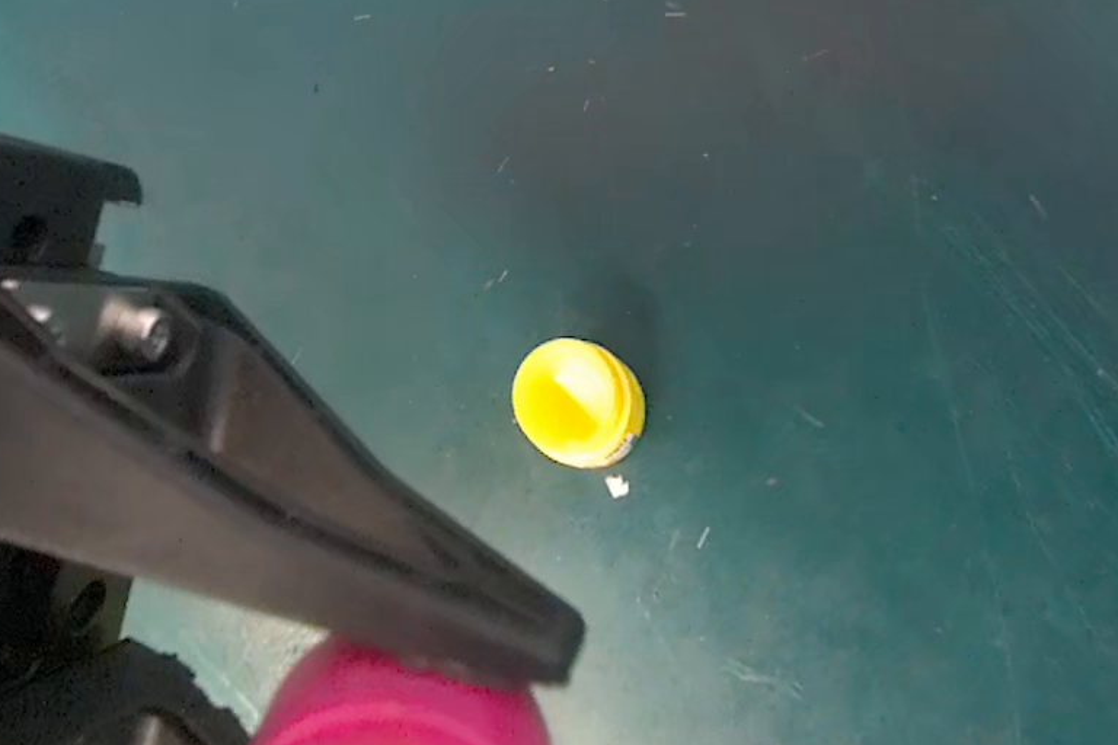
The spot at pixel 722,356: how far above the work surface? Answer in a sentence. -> The spot at pixel 722,356 is 0.0 in above the work surface.
